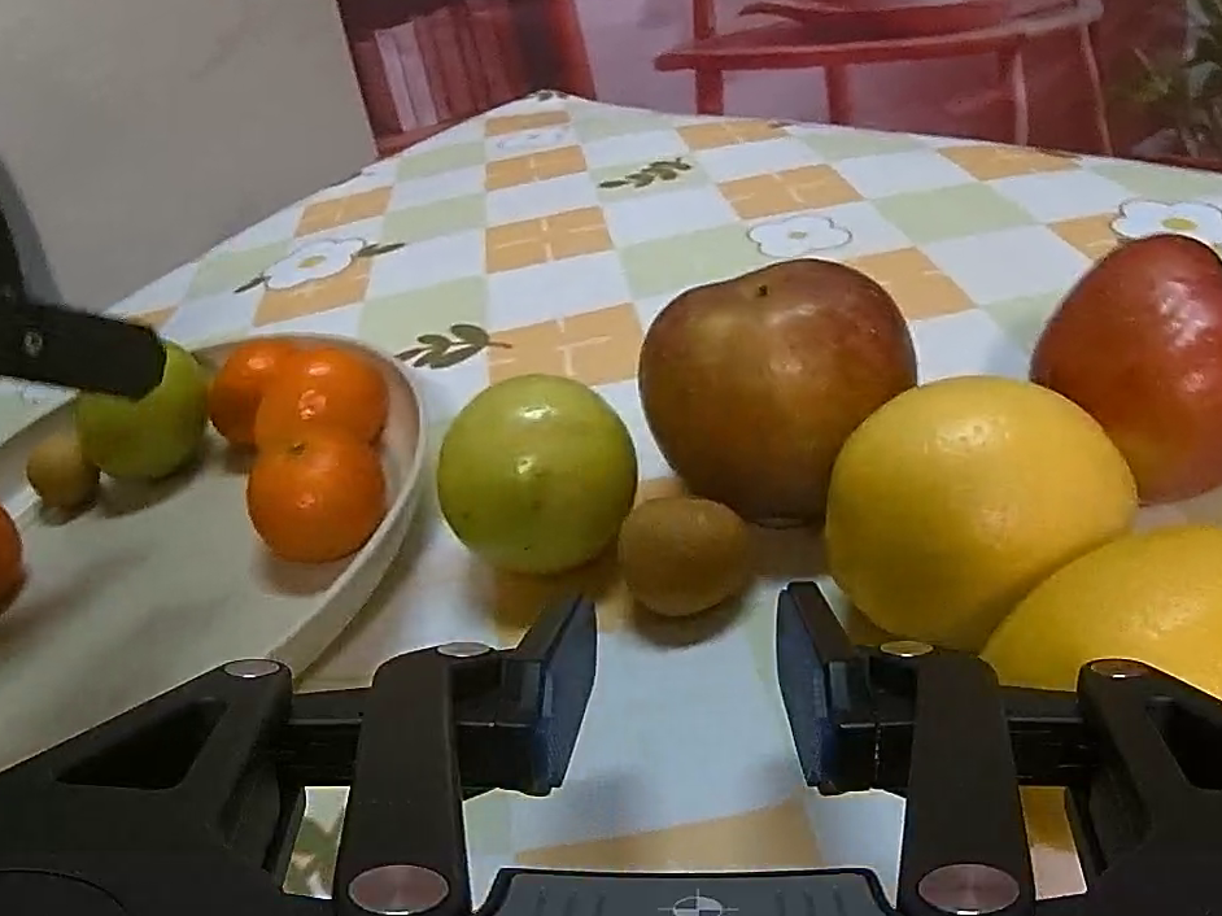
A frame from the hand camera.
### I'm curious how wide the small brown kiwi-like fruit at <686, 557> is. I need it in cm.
3 centimetres

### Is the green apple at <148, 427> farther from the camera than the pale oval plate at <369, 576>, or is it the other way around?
The green apple

